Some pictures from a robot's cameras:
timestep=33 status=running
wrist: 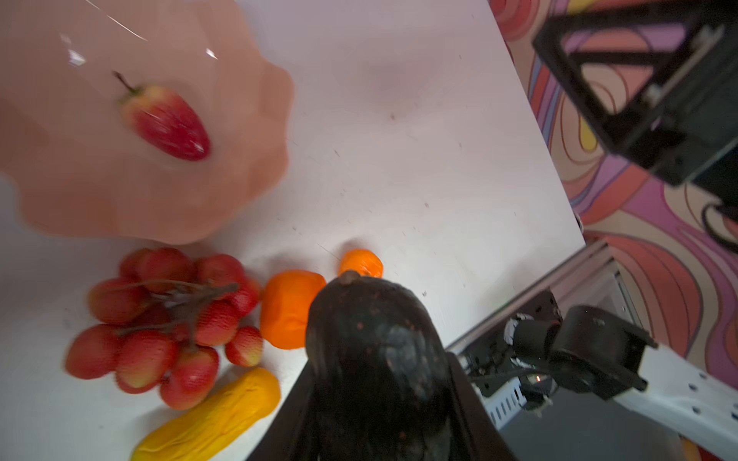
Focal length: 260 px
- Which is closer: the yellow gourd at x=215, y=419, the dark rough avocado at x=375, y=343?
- The dark rough avocado.
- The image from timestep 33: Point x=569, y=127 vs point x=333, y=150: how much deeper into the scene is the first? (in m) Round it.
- ~0.17 metres.
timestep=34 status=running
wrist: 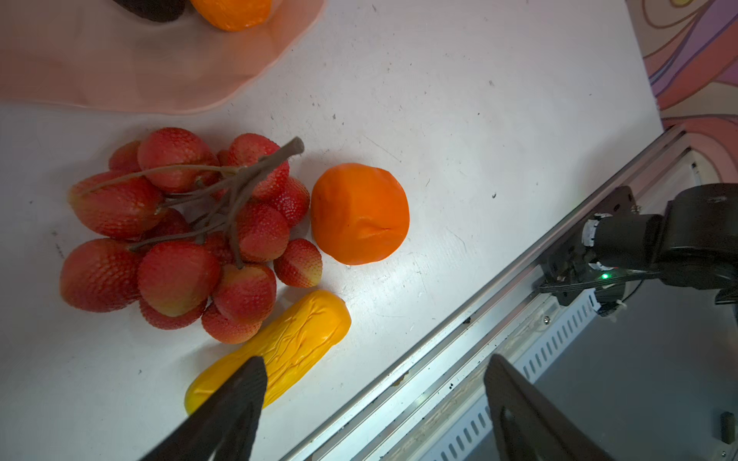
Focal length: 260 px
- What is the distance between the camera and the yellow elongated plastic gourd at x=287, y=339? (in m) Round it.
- ~0.18 metres.
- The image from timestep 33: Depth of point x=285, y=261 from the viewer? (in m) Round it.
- ~0.31 metres.
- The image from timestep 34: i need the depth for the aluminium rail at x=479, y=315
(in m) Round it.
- ~0.29 metres.
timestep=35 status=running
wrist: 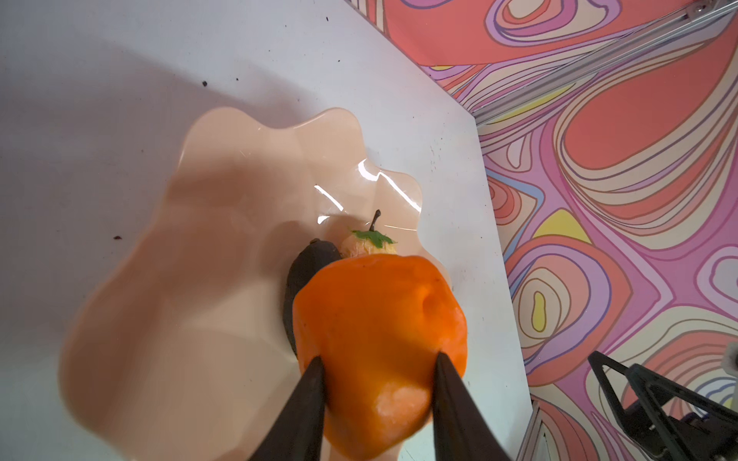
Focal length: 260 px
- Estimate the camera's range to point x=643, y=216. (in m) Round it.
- ~0.54 metres.
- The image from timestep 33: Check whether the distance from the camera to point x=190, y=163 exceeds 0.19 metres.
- Yes.
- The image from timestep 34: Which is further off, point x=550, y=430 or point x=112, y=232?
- Point x=112, y=232.
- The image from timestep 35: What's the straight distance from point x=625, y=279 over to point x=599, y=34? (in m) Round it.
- ~0.49 metres.
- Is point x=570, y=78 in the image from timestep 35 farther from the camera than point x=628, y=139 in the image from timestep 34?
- Yes.
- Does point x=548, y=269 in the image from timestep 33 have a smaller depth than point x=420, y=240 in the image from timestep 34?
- No.
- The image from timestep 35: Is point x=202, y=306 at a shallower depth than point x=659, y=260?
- Yes.
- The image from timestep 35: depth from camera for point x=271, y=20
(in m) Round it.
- ~0.24 metres.
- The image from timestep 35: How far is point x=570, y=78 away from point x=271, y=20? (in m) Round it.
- ~0.69 metres.
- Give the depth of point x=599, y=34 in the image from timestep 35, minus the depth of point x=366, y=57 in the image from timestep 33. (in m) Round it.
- 0.13 metres.
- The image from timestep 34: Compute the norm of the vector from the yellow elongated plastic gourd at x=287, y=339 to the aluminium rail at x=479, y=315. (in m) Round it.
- ~0.21 metres.
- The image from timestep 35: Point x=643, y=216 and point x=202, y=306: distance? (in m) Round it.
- ~0.77 metres.
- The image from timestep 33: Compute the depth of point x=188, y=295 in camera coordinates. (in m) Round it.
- ~0.21 metres.
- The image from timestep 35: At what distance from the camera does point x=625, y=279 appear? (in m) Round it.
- ~0.56 metres.
